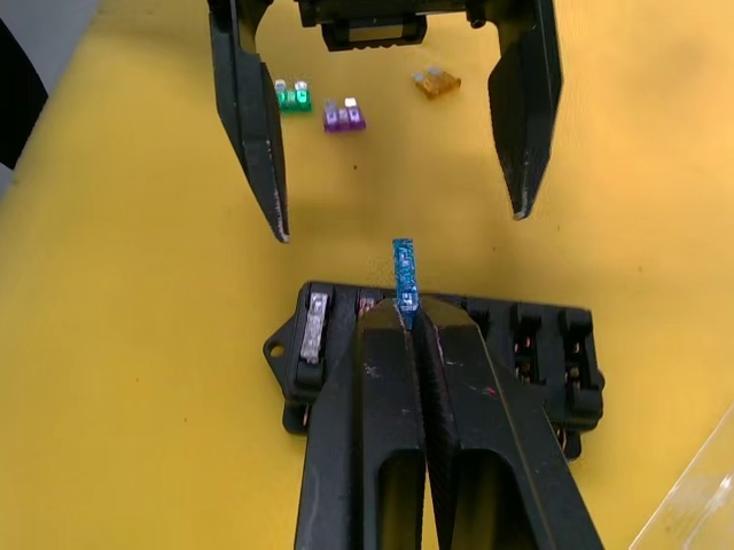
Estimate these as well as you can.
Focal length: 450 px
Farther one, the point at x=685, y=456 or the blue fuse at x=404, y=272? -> The point at x=685, y=456.
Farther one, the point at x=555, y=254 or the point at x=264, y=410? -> The point at x=555, y=254.
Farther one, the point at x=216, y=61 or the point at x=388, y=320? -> The point at x=216, y=61.
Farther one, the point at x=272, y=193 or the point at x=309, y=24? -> The point at x=309, y=24.
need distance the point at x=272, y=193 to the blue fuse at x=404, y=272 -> Approximately 0.050m.
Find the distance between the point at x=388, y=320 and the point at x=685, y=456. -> Approximately 0.129m.
